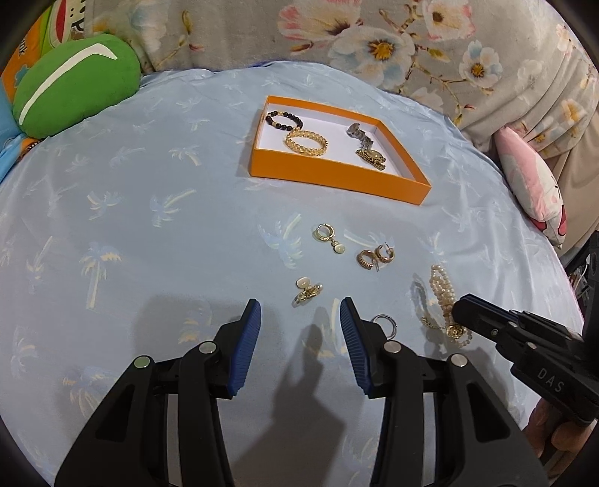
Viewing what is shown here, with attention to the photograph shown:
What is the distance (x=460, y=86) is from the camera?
430mm

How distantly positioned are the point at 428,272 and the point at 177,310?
0.210 metres

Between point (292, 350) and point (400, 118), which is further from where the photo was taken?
point (400, 118)

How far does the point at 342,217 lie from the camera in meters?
0.212

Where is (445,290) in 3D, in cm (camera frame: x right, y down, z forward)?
(11.2, 3.6, 14.9)

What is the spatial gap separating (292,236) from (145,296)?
120 mm

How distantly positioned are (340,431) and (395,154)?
0.351 meters

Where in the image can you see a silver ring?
(384, 324)

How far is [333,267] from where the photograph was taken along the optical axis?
173 mm

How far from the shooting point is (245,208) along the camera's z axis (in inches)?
7.59

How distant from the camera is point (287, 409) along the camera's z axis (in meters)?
0.104

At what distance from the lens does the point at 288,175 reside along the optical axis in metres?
0.223

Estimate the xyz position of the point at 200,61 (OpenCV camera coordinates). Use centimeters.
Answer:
(-24.5, -44.8, 39.7)

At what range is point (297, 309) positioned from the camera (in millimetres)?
146

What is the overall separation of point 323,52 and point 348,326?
0.600 m

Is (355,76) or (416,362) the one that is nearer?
(416,362)

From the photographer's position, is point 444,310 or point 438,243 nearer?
point 444,310

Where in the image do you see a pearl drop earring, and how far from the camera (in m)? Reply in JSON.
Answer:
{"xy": [307, 290], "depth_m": 0.154}

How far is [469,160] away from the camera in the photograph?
48.5 centimetres
